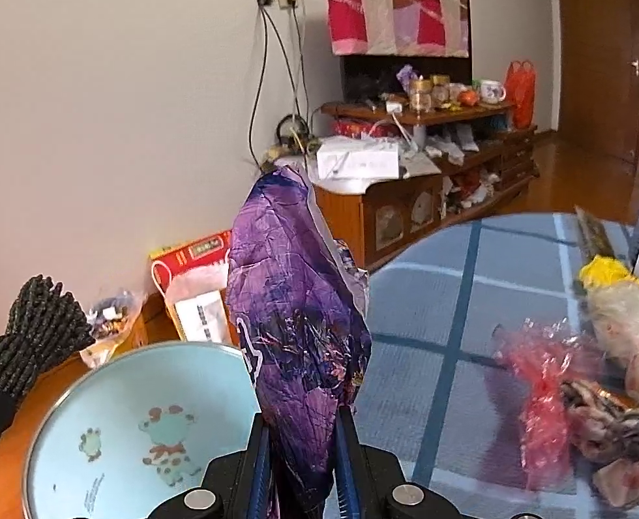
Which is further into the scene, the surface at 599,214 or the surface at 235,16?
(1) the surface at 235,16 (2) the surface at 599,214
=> (2)
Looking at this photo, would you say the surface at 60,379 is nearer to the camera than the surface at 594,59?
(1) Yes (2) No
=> (1)
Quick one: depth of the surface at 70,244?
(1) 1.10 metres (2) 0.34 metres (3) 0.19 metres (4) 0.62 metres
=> (1)
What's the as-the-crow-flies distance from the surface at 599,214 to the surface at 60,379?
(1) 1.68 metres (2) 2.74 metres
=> (2)
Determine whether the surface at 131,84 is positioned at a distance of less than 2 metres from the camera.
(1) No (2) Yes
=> (2)
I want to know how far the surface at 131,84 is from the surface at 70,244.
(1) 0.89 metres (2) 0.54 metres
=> (2)
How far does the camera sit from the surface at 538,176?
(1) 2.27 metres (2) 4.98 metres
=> (1)
